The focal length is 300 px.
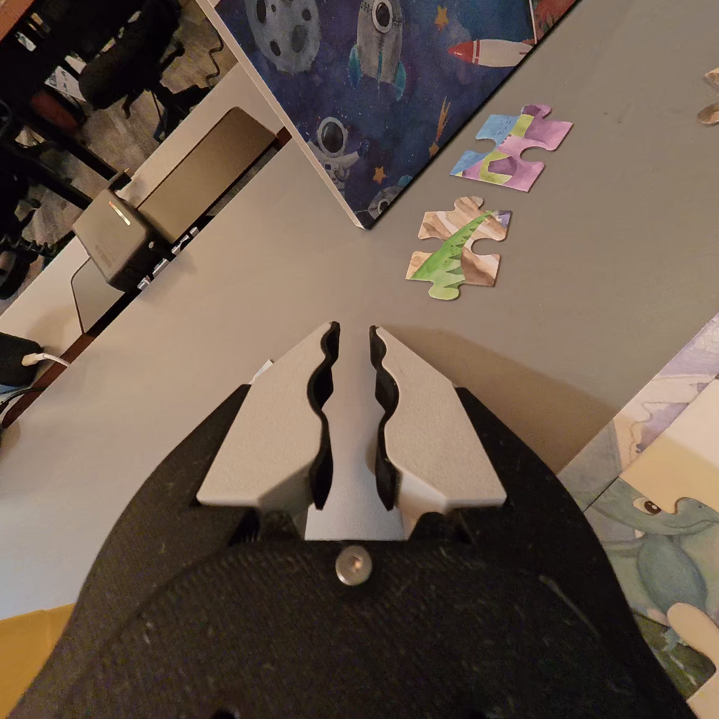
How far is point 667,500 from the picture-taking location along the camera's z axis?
4.13 inches

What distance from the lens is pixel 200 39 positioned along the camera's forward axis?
7.416 ft

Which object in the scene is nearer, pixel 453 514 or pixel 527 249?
pixel 453 514

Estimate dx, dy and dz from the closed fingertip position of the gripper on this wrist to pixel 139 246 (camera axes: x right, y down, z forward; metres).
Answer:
(-0.186, -0.081, 0.103)

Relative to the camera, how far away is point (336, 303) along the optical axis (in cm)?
18.6

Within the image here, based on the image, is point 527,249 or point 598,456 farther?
point 527,249

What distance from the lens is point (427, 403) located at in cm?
9.0

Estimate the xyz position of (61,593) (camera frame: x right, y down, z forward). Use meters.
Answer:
(-0.195, 0.153, 0.198)

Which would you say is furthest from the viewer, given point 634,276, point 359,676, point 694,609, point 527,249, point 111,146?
point 111,146

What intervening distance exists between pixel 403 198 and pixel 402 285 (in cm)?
6.2

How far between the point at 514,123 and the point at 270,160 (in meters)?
0.186

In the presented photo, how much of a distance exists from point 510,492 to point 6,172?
88.35 inches

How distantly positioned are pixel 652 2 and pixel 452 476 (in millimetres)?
279

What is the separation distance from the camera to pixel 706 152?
0.133m

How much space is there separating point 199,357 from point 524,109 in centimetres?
25.9

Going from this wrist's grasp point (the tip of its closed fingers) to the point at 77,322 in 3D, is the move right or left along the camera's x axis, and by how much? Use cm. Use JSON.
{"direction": "left", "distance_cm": 27.6}

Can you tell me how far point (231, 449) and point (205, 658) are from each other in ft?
0.132

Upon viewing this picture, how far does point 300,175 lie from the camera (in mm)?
235

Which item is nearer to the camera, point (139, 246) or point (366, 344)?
point (366, 344)

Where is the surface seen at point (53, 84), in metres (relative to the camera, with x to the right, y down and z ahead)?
(-2.487, -2.232, 2.451)

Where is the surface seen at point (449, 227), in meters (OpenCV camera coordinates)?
(0.051, -0.075, 0.172)

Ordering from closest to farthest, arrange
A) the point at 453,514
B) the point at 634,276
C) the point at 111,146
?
the point at 453,514, the point at 634,276, the point at 111,146

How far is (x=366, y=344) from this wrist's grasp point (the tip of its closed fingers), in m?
0.018

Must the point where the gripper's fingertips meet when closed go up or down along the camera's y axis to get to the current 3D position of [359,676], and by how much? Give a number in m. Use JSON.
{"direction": "down", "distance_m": 0.056}

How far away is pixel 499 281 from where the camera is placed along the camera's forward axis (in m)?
0.152

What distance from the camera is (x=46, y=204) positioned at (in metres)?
2.414

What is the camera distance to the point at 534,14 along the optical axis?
174 mm
